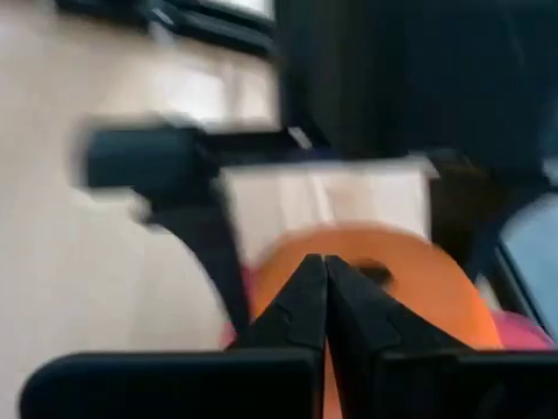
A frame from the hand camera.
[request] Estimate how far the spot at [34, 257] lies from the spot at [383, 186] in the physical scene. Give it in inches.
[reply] approx. 11.4 in
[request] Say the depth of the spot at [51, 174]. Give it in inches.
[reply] approx. 10.2 in
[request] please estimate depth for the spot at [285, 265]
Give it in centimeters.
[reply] approx. 16.5 cm
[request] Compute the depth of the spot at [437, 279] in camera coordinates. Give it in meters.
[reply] approx. 0.174 m
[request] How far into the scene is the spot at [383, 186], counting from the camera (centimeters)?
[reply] approx. 37.0 cm
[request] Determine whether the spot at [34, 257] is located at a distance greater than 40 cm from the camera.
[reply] nope
